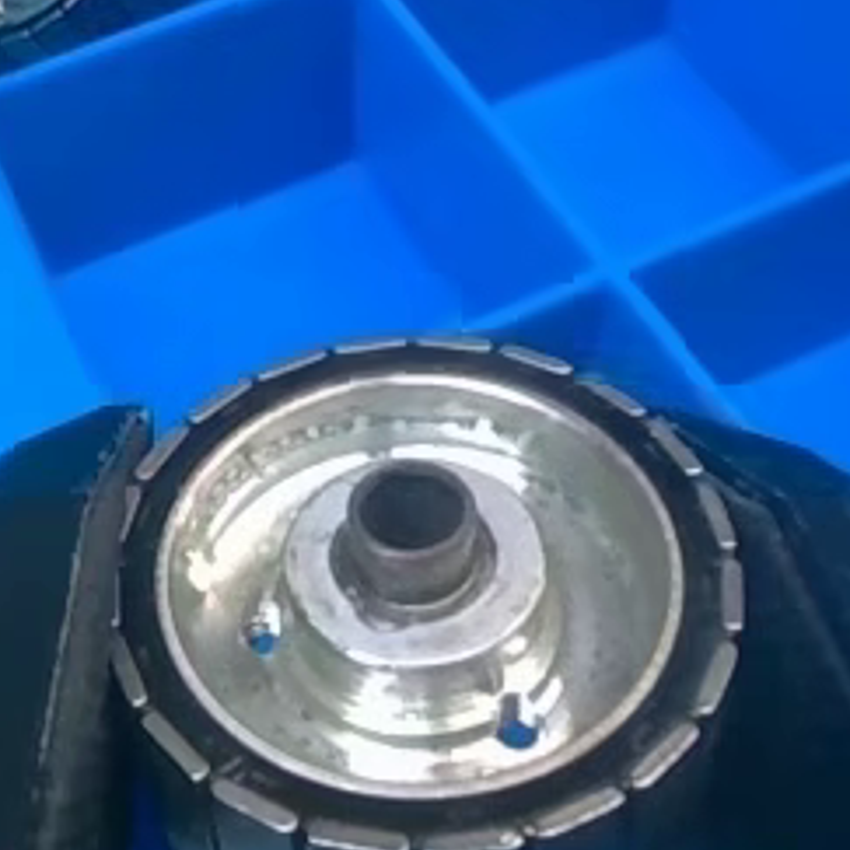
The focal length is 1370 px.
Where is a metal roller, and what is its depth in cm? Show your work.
Location: (435, 582)
Endpoints: (120, 653), (721, 695)
Apparent size = sqrt((721 - 120)^2 + (695 - 653)^2) = 602 px
Physical size: about 3.1 cm
Distance = focal length * physical size / apparent size = 1370 * 3.1 / 602 = 7.1 cm
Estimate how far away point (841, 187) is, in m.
0.143
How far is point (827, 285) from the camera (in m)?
0.153
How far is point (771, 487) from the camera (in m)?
0.077
